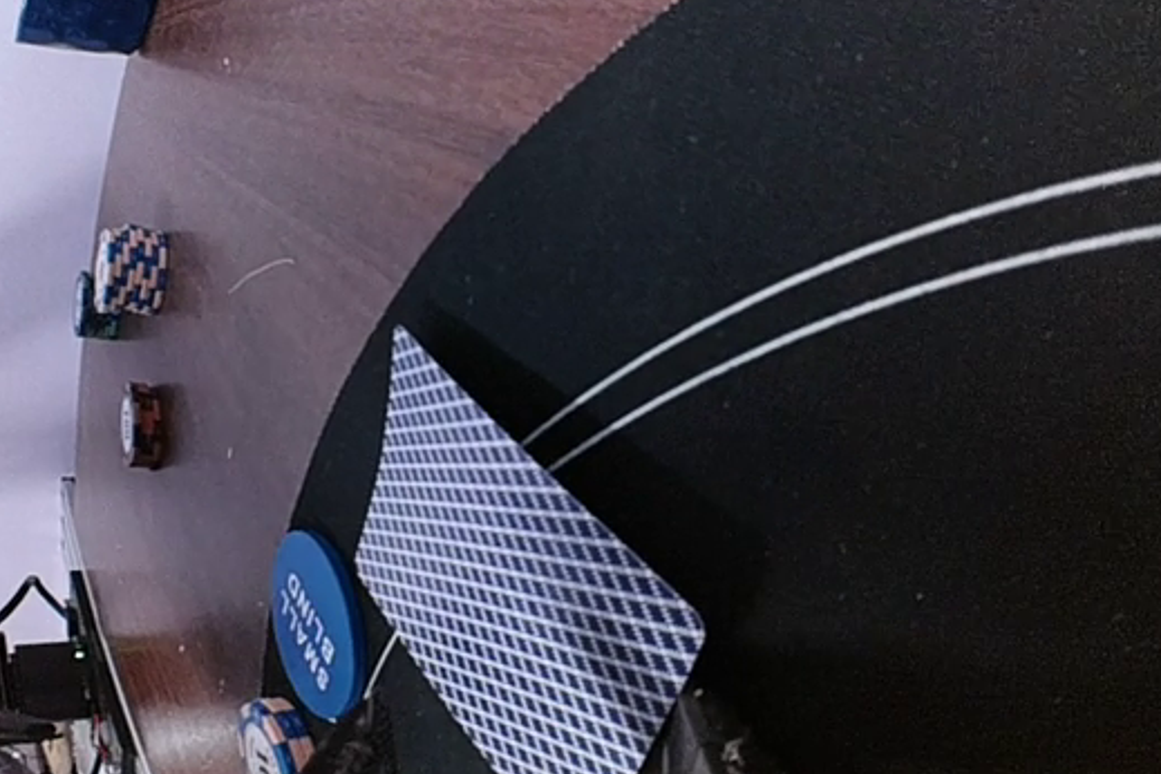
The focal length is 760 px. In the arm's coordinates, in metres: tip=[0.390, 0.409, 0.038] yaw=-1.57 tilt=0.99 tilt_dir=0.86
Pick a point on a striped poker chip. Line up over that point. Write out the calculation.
Striped poker chip: pixel (278, 748)
Where the gripper would land: (607, 711)
Gap right in the image ≈ -0.118 m
Gap up in the image ≈ -0.044 m
Image right, in the arm's axes = (cos(yaw), sin(yaw)) = (cos(-1.57), sin(-1.57)) = (0.001, -1.000)
Image up, in the arm's axes = (-sin(yaw), cos(yaw)) = (1.000, 0.001)
Move = gap right × image right + gap up × image up = -0.118 × (0.001, -1.000) + (-0.044) × (1.000, 0.001) = (-0.044, 0.118) m
Goal = tip + move = (0.390, 0.409) + (-0.044, 0.118) = (0.346, 0.527) m
Distance to move = √((-0.044)² + 0.118²) = 0.126 m
Lined up before moving (within 0.02 m)? 0.126 ≥ 0.02, so no
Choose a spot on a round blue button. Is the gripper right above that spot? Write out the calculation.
Round blue button: pixel (314, 591)
Where the gripper would land: (607, 711)
Gap right in the image ≈ -0.097 m
Gap up in the image ≈ 0.005 m
Image right, in the arm's axes = (cos(yaw), sin(yaw)) = (cos(-1.57), sin(-1.57)) = (0.001, -1.000)
Image up, in the arm's axes = (-sin(yaw), cos(yaw)) = (1.000, 0.001)
Move = gap right × image right + gap up × image up = -0.097 × (0.001, -1.000) + 0.005 × (1.000, 0.001) = (0.005, 0.097) m
Goal = tip + move = (0.390, 0.409) + (0.005, 0.097) = (0.395, 0.506) m
Distance to move = √(0.005² + 0.097²) = 0.097 m
Lined up (within 0.02 m)? 0.097 ≥ 0.02, so no
